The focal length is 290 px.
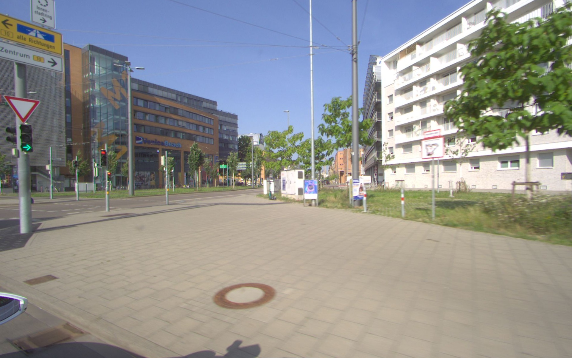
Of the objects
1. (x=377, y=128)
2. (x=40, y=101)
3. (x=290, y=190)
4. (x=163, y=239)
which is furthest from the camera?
(x=377, y=128)

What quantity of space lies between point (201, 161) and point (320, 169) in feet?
52.9

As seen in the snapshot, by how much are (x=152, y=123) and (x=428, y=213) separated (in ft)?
259

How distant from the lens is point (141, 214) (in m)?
12.8

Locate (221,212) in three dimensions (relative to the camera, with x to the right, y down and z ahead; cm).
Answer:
(-271, 115, 1231)

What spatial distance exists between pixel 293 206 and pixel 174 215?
5.55m

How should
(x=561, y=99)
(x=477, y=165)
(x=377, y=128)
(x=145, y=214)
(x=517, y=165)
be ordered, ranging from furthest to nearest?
(x=377, y=128) → (x=477, y=165) → (x=517, y=165) → (x=145, y=214) → (x=561, y=99)

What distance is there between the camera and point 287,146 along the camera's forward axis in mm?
24841

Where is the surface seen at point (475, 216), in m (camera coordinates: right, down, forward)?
(5.10, 0.84, 7.88)

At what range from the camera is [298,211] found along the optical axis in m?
12.3

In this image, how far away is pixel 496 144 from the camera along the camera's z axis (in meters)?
7.72

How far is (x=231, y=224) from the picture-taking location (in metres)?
8.96

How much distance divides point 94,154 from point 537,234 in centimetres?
7590

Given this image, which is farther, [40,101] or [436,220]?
[40,101]

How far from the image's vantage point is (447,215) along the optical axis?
975 centimetres

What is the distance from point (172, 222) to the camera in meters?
9.87

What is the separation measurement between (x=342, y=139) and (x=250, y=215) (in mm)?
7052

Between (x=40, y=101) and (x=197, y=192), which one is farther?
(x=197, y=192)

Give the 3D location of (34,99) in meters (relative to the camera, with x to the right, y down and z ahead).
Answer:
(-7.81, -2.52, 9.08)

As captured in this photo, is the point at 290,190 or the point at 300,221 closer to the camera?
the point at 300,221

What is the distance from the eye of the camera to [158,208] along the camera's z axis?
1503 cm

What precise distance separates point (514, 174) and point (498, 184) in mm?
2025

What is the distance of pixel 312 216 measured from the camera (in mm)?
10548
